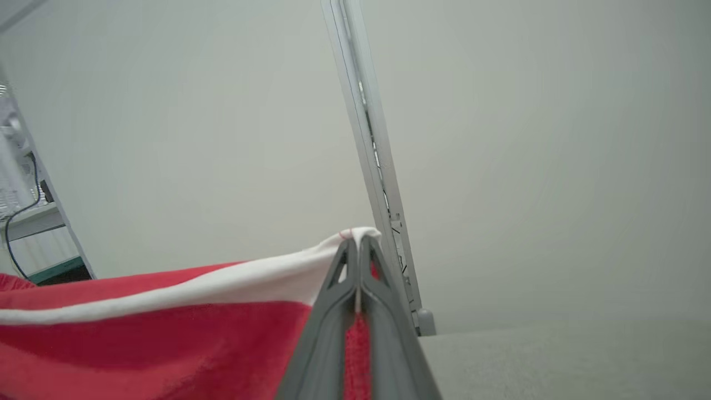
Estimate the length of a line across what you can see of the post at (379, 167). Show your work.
Actual size ≈ 6.7 cm
Endpoints: (362, 171), (393, 164)
Size in pixels = √((393 − 362)² + (171 − 164)²) = 32 px
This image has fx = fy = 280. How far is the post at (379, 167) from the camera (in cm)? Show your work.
Distance = focal length × actual size ÷ size in pixels = 280 × 6.7 ÷ 32 = 58.6 cm
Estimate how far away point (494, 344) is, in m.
0.367
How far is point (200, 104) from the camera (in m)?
0.639
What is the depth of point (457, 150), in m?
0.541
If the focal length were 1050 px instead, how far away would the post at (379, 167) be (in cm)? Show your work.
Distance = focal length × actual size ÷ size in pixels = 1050 × 6.7 ÷ 32 = 219.8 cm
